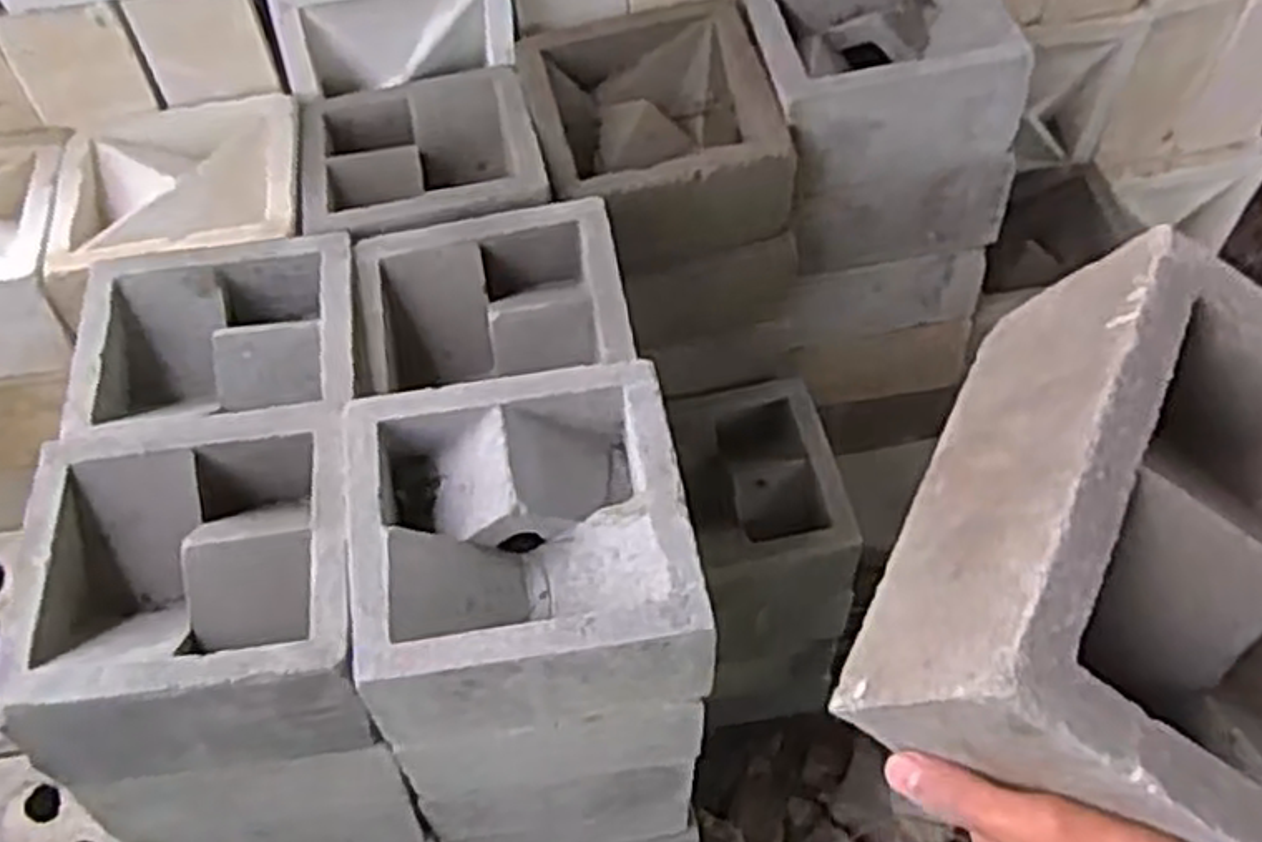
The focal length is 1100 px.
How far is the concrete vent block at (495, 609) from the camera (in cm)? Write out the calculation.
Edges: (349, 587), (694, 535)
Real size ≈ 21.8 cm
Size in pixels = √((694 − 349)² + (587 − 535)²) = 349 px
Depth = focal length × real size ÷ size in pixels = 1100 × 21.8 ÷ 349 = 68.7 cm
